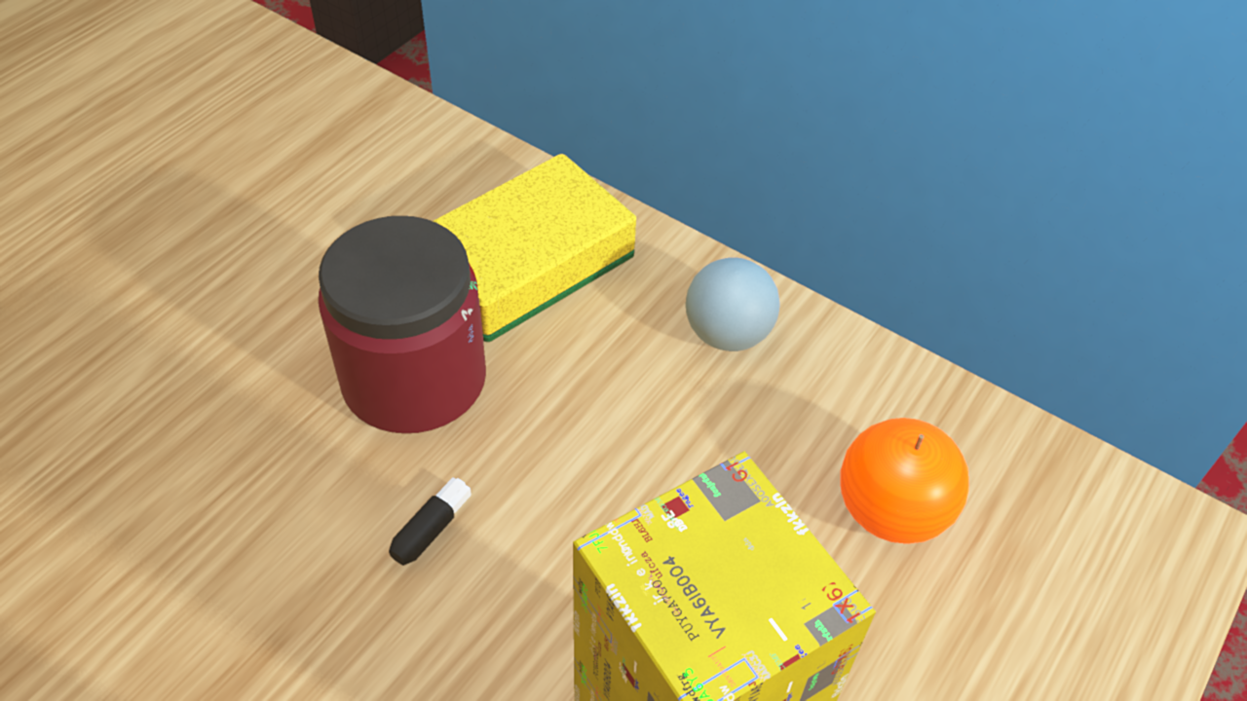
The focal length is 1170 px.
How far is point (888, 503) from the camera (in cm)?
56.7
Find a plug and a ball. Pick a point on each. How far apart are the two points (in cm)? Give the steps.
Plug: pixel (428, 522), depth: about 58.9 cm
Ball: pixel (732, 304), depth: about 64.2 cm
Gap in the image plane: about 19.4 cm
Depth gap = 64.2 - 58.9 = 5.3 cm
Distance = sqrt(gap in the image plane^2 + depth gap^2) = sqrt(19.4^2 + 5.3^2) = 20.1 cm
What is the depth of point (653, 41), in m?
1.147
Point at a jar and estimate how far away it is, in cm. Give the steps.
Position in the image: (402, 323)
Edge pixels: (382, 217), (425, 431)
Size in pixels = sqrt((425 - 382)^2 + (431 - 217)^2) = 218 px
True size: about 11.6 cm
Distance from the camera = focal length * true size / size in pixels = 1170 * 11.6 / 218 = 62.3 cm
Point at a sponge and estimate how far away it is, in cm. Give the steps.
Position in the image: (540, 240)
Edge pixels: (508, 181), (568, 295)
Size in pixels = sqrt((568 - 508)^2 + (295 - 181)^2) = 129 px
True size: about 8.1 cm
Distance from the camera = focal length * true size / size in pixels = 1170 * 8.1 / 129 = 73.5 cm
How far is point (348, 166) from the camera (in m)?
0.771
